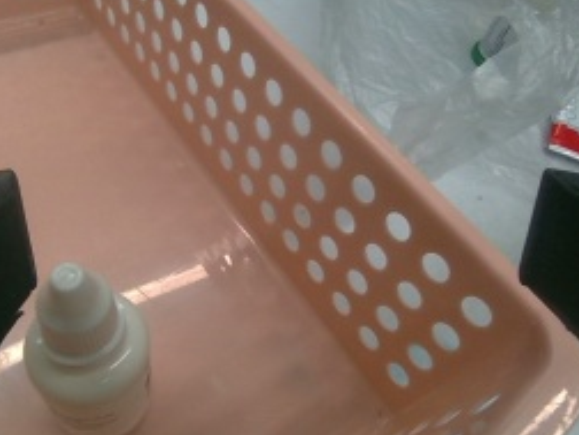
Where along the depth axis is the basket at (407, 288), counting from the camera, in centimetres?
I'd say 14.8 centimetres.
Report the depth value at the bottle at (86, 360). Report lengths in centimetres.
Close to 10.7 centimetres.
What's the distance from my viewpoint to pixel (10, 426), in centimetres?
It's about 14.9 centimetres away.
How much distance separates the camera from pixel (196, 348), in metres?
Maybe 0.177 metres.
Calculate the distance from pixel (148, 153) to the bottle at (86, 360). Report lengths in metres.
Roughly 0.131 metres.
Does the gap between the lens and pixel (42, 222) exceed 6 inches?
Yes.
